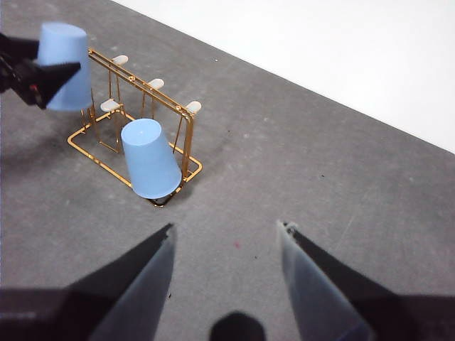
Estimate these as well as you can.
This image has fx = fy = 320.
width (the pale blue ribbed cup at (155, 173))	6.6 centimeters
length (the pale blue ribbed cup at (155, 173))	12.3 centimeters
measured depth of the pale blue ribbed cup at (155, 173)	46.3 centimeters
